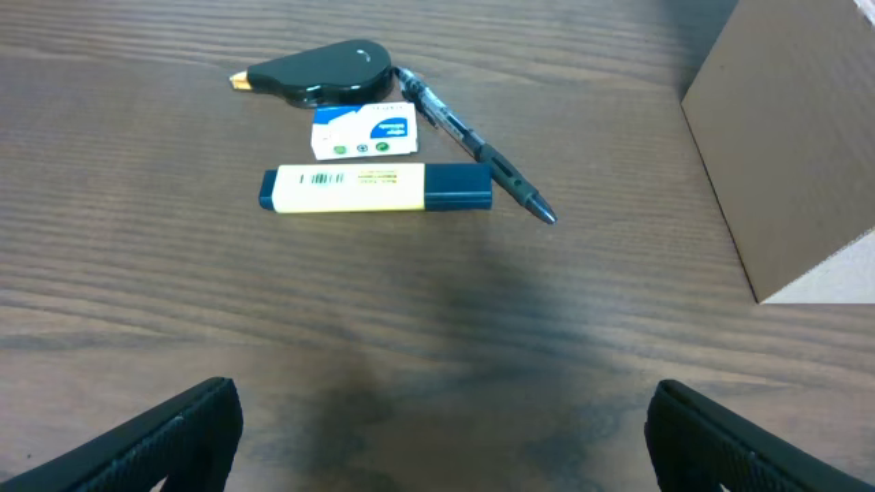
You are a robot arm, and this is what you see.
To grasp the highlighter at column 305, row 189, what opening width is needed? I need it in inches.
0.9 in
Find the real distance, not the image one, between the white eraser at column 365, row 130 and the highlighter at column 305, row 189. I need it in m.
0.047 m
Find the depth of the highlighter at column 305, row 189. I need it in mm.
219 mm
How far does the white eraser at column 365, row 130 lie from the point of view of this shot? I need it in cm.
23.7 cm
